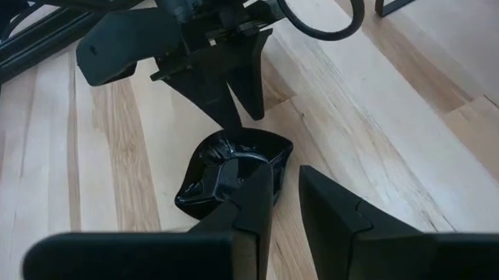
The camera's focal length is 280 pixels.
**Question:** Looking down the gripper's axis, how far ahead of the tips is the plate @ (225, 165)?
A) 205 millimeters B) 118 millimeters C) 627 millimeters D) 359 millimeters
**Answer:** B

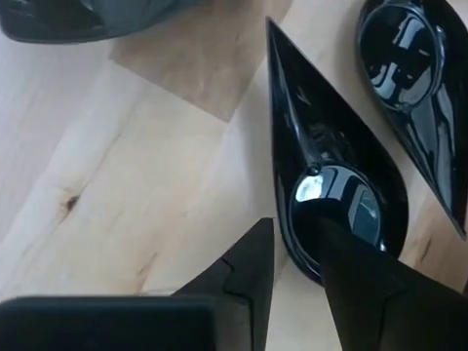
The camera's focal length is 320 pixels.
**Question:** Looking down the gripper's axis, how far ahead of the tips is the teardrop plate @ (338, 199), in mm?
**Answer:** 5 millimeters

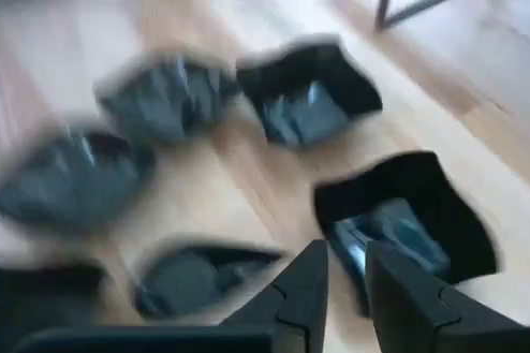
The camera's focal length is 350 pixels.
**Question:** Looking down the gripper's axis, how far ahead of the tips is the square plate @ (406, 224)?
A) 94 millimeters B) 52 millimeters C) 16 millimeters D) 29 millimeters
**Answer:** A

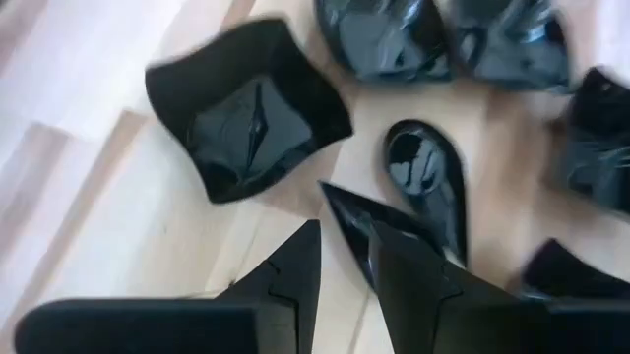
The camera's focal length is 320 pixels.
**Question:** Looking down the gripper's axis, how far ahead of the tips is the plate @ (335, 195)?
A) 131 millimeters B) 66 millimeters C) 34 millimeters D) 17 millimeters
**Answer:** B

